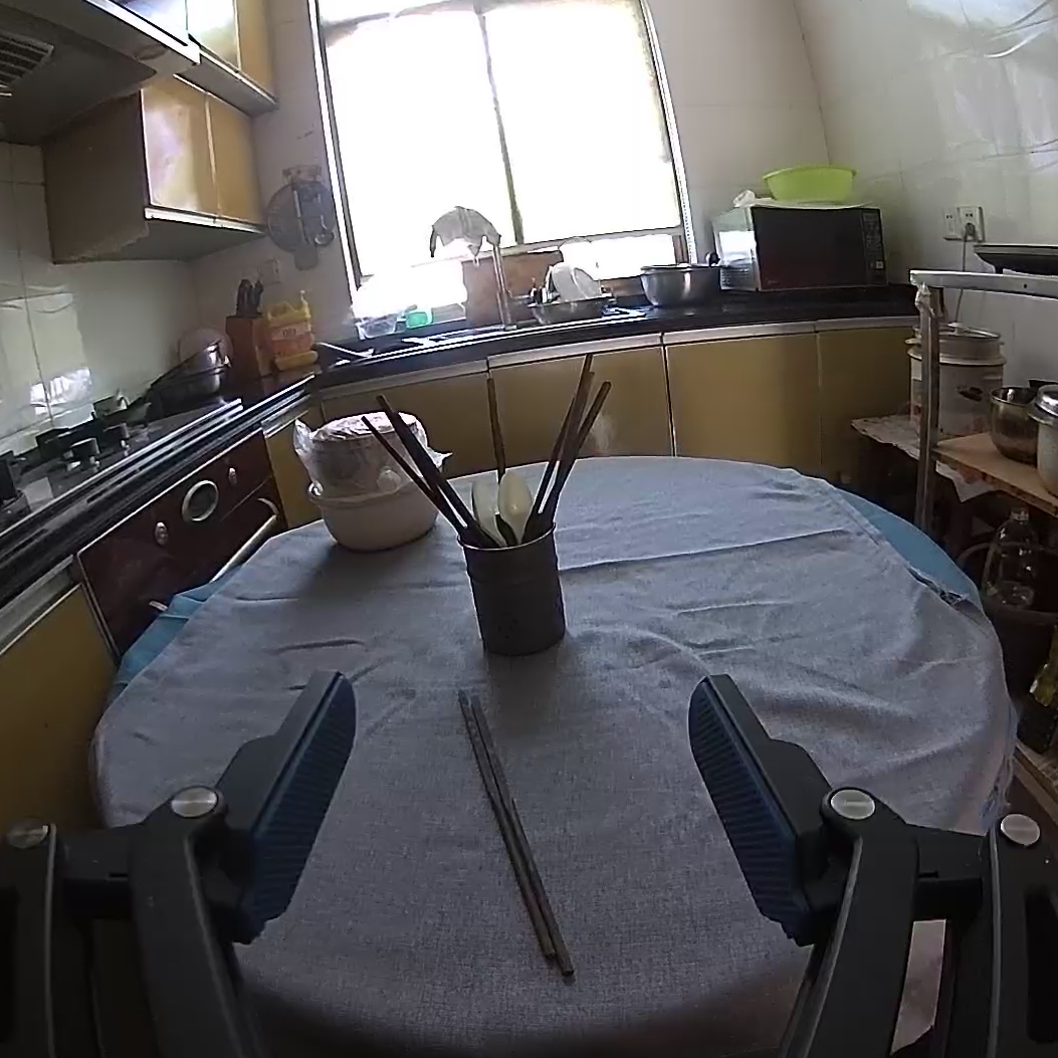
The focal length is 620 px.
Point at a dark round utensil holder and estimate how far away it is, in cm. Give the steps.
Position in the image: (513, 585)
Endpoints: (474, 603), (559, 589)
Size in the image = √((559 - 474)² + (603 - 589)²) = 86 px
Actual size ≈ 7.0 cm
Distance = focal length × actual size / size in the image = 620 × 7.0 / 86 = 50.5 cm
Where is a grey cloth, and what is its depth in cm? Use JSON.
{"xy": [402, 975], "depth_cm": 24.2}
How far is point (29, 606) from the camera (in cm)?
46.7
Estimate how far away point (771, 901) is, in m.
0.070
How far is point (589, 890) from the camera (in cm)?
28.2
